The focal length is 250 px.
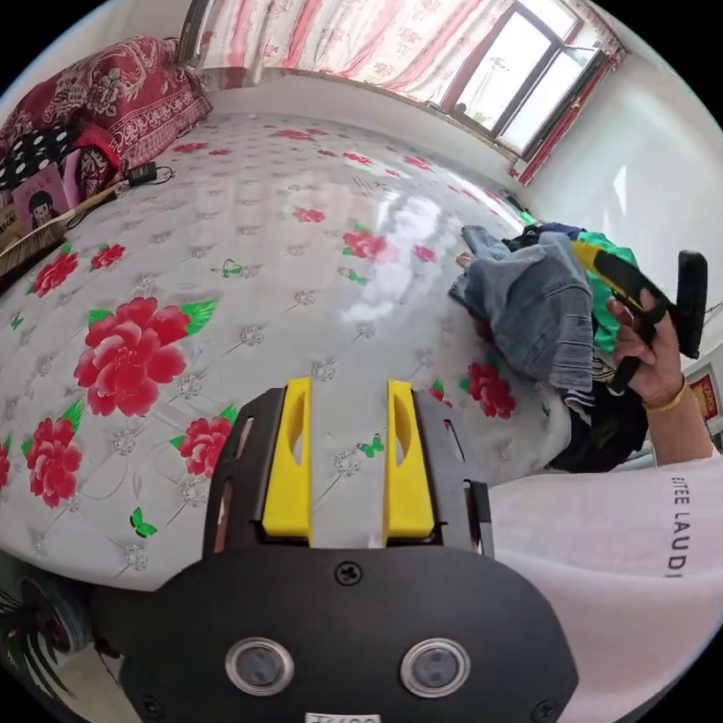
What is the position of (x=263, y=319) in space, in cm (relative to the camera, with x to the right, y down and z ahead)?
(-19.6, -8.6, 47.5)

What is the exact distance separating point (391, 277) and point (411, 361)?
10.51 inches

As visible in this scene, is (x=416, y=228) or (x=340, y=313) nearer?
(x=340, y=313)

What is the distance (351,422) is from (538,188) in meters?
3.478

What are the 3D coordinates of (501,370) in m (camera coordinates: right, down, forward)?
(0.404, 0.021, 0.654)

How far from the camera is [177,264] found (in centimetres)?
47.0

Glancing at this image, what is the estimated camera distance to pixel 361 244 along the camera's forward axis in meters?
0.718

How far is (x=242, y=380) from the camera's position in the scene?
401mm

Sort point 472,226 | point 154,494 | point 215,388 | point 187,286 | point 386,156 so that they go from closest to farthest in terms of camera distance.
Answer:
1. point 154,494
2. point 215,388
3. point 187,286
4. point 472,226
5. point 386,156

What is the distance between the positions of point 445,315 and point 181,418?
0.669 meters

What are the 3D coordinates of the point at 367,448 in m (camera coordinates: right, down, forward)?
(0.010, 0.150, 0.413)

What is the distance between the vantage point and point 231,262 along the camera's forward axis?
522mm

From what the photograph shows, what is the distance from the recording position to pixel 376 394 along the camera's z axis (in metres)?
0.478

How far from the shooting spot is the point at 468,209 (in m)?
1.359

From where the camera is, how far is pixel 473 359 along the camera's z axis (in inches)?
24.79

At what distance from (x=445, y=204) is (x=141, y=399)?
1579 mm

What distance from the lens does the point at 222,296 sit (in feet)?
1.538

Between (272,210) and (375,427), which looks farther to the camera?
(272,210)

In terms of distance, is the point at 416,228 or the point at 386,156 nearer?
the point at 416,228

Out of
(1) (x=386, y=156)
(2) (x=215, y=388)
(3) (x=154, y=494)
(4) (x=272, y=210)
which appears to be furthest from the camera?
(1) (x=386, y=156)

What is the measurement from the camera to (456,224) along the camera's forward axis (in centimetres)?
110.1

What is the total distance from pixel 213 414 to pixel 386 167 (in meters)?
1.623

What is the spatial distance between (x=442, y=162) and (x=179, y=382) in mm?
2749
